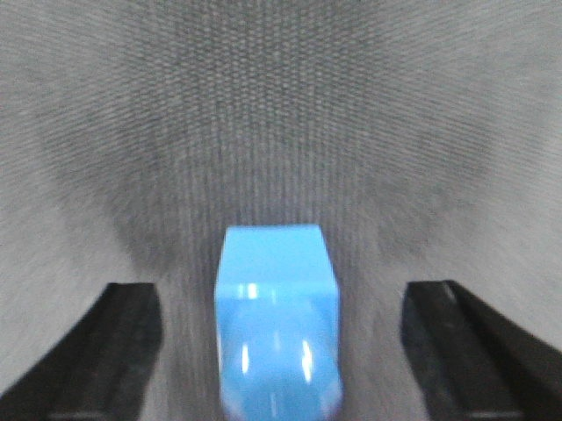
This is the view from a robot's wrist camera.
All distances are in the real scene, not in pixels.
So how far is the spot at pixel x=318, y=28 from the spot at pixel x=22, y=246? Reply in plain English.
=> They're about 11.6cm apart.
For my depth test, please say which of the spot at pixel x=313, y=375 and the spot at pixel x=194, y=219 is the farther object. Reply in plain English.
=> Probably the spot at pixel x=194, y=219.
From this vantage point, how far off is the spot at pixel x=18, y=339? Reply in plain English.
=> Roughly 14.8cm.
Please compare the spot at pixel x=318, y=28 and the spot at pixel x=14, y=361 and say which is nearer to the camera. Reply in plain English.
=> Closer: the spot at pixel x=318, y=28
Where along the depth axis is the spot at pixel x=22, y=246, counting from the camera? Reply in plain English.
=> It's roughly 14.4cm from the lens.
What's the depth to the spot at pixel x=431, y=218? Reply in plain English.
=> 14.2cm from the camera.
